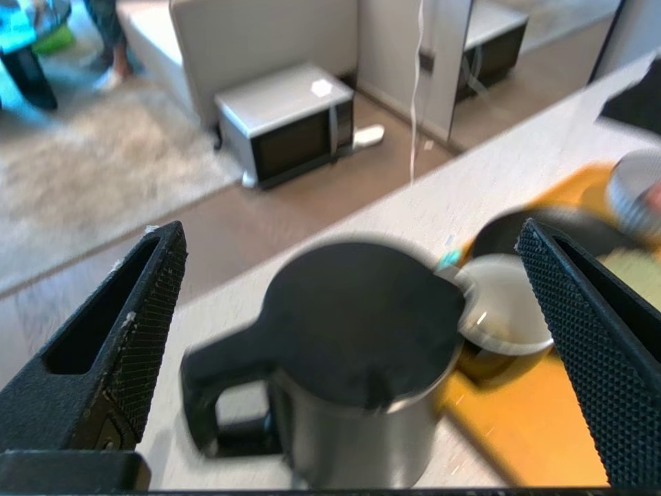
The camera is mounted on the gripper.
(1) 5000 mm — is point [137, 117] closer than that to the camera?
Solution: Yes
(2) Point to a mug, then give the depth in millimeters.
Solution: [503, 302], 393 mm
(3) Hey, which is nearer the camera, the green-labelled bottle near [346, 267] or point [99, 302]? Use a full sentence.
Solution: I can't find the green-labelled bottle in this picture.
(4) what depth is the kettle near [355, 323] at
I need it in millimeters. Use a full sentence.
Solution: The distance between the lens and the kettle near [355, 323] is 234 mm.
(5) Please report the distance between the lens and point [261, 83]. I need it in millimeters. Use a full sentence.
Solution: Measured from the camera, point [261, 83] is 1959 mm away.
